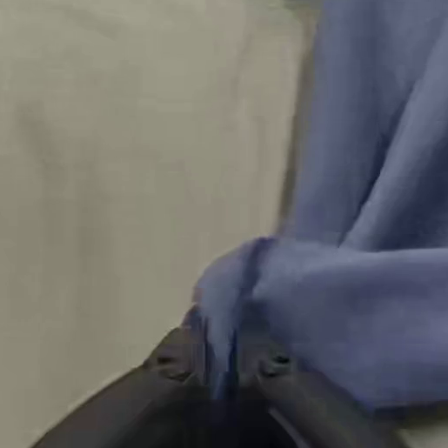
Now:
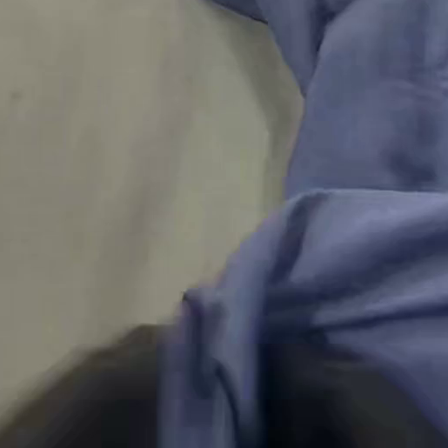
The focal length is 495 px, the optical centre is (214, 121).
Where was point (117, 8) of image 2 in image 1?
out of view
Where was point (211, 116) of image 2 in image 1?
[281, 24]
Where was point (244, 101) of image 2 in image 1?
[297, 19]
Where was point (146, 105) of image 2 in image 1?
[244, 23]
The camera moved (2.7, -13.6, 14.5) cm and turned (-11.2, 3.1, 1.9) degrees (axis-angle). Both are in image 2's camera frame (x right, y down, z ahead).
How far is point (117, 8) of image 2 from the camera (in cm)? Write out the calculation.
Match in image 1: out of view, so can't triangulate
Depth by eye ≈ 24.9 cm
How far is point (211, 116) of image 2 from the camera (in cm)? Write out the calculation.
Match in image 1: (281, 24)
Lens distortion: small
Without the rotation = (281, 24) rotated by (11.2, -3.1, -1.9) degrees = (252, -83)
Parallax in y = -83 − 116 = -199 px
Pixels from centre = -83 − 121 = -204 px
Depth = (focal length × move down − pixels from centre × move ahead) ÷ parallax = (495 × (-13.6) − (-204) × 14.5) ÷ (-199) = (-6732 − (-2958)) ÷ (-199) = -3774 ÷ (-199) = 19.0 cm
